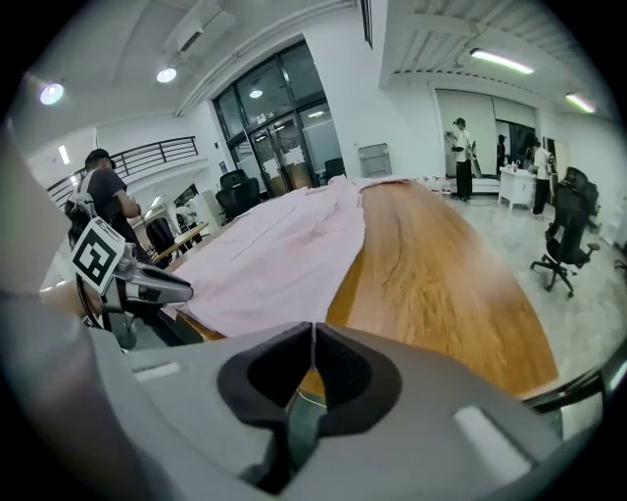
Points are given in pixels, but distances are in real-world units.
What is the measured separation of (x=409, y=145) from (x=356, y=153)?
4.002 ft

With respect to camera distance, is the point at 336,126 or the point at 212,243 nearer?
the point at 212,243

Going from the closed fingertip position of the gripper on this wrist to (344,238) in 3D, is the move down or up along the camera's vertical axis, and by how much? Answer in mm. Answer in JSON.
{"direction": "up", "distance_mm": 76}

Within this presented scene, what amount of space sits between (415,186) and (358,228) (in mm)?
402

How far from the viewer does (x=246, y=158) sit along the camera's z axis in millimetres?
4140

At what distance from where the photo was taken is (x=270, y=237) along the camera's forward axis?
1.227ft

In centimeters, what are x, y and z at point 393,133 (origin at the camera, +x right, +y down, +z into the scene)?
(171.4, -256.4, 249.3)

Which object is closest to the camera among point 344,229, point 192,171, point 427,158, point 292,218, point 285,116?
point 344,229

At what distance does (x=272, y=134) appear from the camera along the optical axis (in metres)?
3.487

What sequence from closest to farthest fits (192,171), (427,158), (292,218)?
(292,218)
(427,158)
(192,171)

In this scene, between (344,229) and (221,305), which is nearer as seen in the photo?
(221,305)

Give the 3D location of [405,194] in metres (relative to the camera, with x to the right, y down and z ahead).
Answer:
(0.292, -0.184, 0.418)

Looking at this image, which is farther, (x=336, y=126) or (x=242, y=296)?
(x=336, y=126)

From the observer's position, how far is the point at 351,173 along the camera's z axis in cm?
331.4

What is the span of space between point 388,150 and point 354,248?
3706 millimetres

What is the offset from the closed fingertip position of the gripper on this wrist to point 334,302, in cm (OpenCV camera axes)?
(2.9, 0.6, 5.5)

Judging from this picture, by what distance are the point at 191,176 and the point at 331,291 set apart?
22.390 feet

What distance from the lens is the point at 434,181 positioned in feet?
8.630

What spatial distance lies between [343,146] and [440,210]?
363.8cm

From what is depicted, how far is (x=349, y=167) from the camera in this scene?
325.0 cm

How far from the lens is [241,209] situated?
162.1 centimetres

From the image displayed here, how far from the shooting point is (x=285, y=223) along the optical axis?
0.434 meters

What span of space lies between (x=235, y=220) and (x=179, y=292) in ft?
2.354

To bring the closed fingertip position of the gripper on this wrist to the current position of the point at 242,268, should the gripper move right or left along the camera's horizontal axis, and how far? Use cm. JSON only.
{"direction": "left", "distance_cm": 13.3}

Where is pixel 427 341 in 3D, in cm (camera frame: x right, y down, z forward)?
(9.8, 7.9, 9.8)

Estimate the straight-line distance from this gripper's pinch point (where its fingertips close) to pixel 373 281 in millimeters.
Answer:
107

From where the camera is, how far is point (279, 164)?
3964 millimetres
